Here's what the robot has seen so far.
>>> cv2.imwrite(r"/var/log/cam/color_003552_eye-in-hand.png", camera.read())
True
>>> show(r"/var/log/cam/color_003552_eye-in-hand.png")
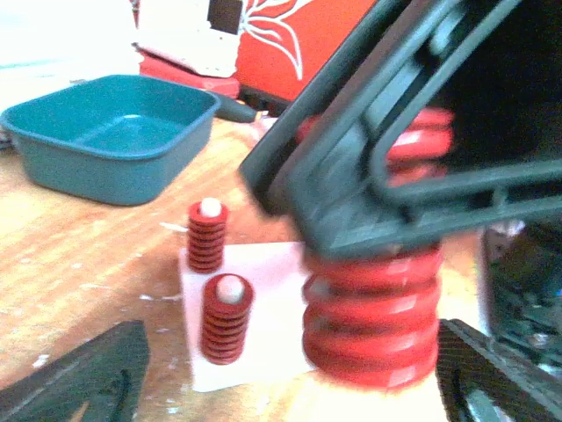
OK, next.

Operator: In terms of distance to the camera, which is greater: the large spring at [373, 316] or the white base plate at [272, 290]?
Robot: The white base plate.
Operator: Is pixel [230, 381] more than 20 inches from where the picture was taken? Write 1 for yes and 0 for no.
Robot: 0
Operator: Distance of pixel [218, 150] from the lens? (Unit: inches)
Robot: 19.4 inches.
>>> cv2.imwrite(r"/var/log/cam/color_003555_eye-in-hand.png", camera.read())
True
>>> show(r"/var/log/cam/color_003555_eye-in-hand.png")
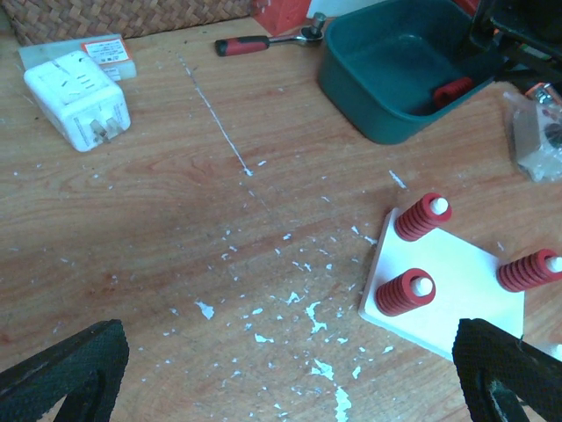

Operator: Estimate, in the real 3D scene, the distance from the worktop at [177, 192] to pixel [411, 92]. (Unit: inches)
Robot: 13.3 inches.
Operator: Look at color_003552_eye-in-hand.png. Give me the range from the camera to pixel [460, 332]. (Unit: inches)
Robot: 3.2 inches.
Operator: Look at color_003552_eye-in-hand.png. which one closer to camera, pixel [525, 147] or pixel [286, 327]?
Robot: Pixel [525, 147].
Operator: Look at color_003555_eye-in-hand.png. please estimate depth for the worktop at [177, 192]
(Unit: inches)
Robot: 12.8 inches.
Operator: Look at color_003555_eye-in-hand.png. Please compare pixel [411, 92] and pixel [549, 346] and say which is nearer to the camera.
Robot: Pixel [549, 346].
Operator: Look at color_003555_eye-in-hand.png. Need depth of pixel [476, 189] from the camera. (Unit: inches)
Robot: 16.5 inches.
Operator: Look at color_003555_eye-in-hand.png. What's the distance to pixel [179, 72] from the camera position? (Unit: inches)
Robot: 15.2 inches.
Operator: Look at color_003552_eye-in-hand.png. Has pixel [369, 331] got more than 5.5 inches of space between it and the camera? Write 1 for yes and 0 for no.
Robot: 0
